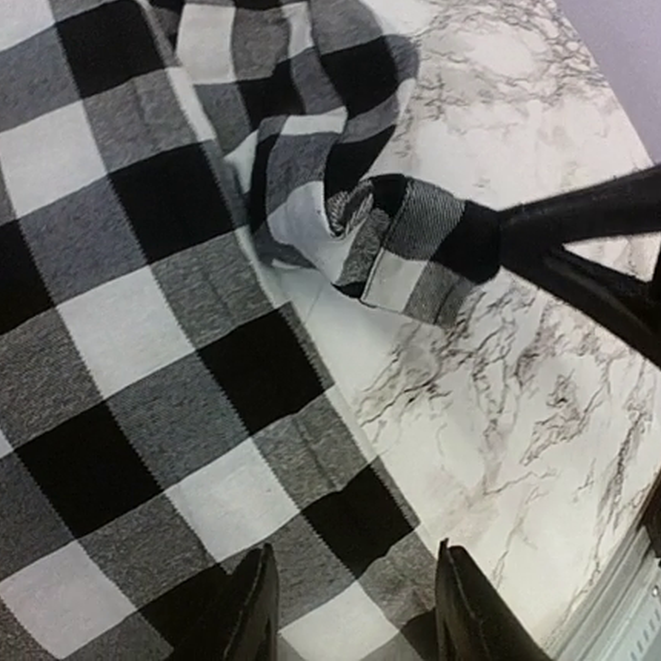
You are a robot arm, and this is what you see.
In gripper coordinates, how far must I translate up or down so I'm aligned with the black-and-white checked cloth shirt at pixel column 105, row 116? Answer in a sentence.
The gripper's vertical error to the black-and-white checked cloth shirt at pixel column 105, row 116, expressed in its own frame, is 7.8 centimeters up.
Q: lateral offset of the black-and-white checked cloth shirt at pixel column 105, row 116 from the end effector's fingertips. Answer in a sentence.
The side offset from the fingertips to the black-and-white checked cloth shirt at pixel column 105, row 116 works out to 10.3 centimeters to the left.
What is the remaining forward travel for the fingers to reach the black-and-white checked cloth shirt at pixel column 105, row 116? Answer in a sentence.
In the pointing direction, the distance still to close between the jaws and the black-and-white checked cloth shirt at pixel column 105, row 116 is 14.0 centimeters.
